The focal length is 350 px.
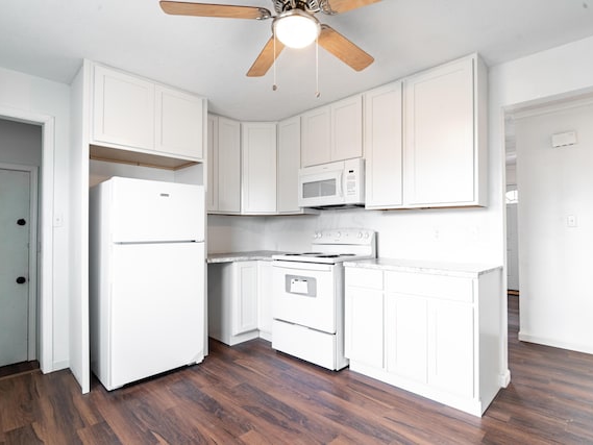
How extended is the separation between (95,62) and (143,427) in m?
2.47

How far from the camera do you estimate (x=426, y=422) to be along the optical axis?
6.73ft

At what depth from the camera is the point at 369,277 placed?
8.62 feet

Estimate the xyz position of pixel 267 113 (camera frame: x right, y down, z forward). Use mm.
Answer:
(-306, -1150, 3652)

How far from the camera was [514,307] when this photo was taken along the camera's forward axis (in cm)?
492

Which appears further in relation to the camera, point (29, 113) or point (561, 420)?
point (29, 113)

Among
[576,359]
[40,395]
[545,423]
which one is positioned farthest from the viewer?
[576,359]

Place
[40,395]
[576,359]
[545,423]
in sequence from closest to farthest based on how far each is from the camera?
[545,423]
[40,395]
[576,359]

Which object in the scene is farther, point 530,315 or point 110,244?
point 530,315

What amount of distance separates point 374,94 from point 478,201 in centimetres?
126

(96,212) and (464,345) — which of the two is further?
(96,212)

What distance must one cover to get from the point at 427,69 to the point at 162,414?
304cm

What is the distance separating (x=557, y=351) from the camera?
324 cm

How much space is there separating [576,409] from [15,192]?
4.63 meters

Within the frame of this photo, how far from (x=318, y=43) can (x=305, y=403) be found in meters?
2.19

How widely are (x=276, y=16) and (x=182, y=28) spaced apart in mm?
800

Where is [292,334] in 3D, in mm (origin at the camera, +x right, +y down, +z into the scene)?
(-36, 994, 3096)

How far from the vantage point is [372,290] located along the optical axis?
2.61 metres

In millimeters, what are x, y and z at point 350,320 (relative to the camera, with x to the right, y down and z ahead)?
(431, 778, 2758)

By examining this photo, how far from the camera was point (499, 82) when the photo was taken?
260 cm

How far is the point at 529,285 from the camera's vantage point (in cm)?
359

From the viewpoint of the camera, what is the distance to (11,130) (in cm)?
314

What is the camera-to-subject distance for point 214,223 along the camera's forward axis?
156 inches
